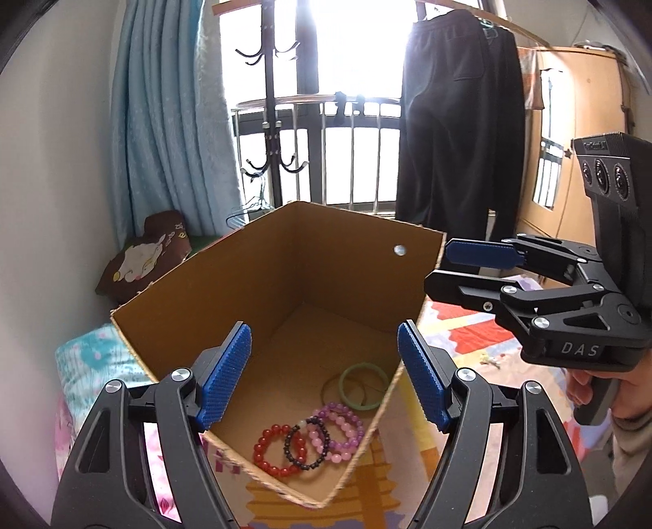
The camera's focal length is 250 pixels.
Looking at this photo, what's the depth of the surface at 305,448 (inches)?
About 10.0 in from the camera.
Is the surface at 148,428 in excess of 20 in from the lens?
No
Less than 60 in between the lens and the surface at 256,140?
Yes
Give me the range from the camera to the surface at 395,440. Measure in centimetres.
Around 26.5 cm.
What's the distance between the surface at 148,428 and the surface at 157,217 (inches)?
Looks like 34.1 in.
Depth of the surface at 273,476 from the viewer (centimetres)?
Depth: 22.2 cm.
